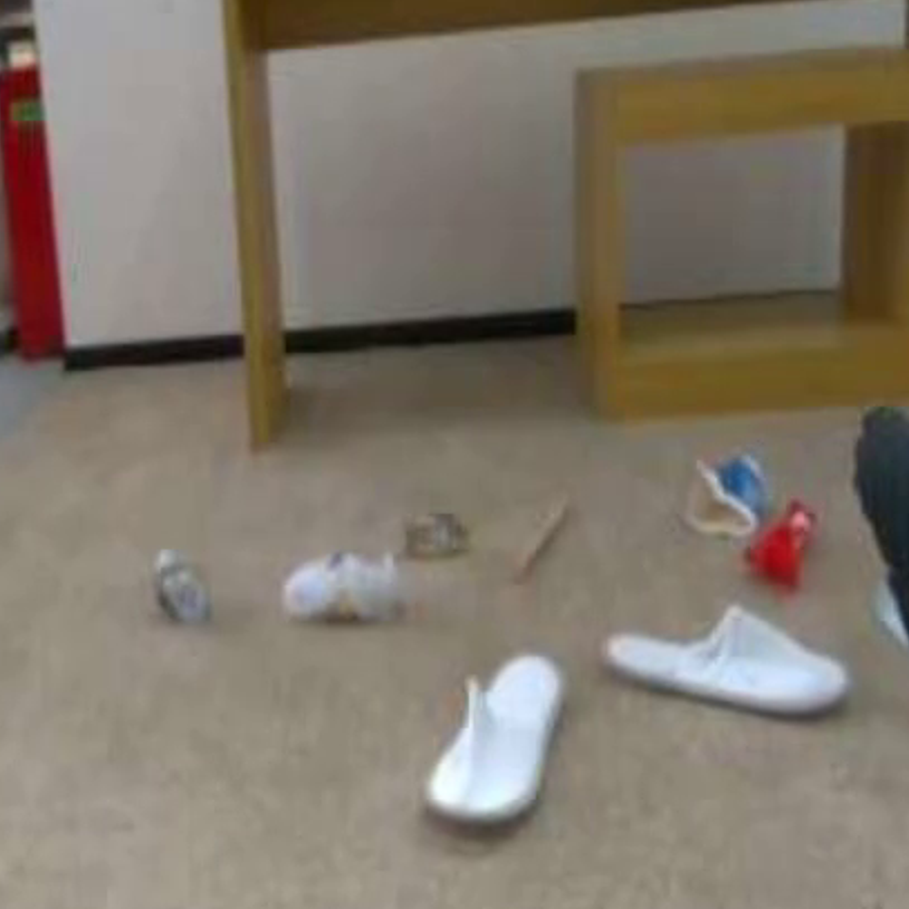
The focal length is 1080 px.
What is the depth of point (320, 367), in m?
2.483
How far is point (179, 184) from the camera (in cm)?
254.8
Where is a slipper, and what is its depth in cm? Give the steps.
Position in the image: (490, 778)
Edge pixels: (460, 730), (547, 751)
Apparent size = √((547 - 460)² + (751 - 730)²) = 89 px
Actual size ≈ 8.8 cm
Distance from the camera = focal length × actual size / apparent size = 1080 × 8.8 / 89 = 106.8 cm
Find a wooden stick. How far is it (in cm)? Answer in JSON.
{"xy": [557, 517], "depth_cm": 160.2}
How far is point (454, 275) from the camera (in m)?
2.545
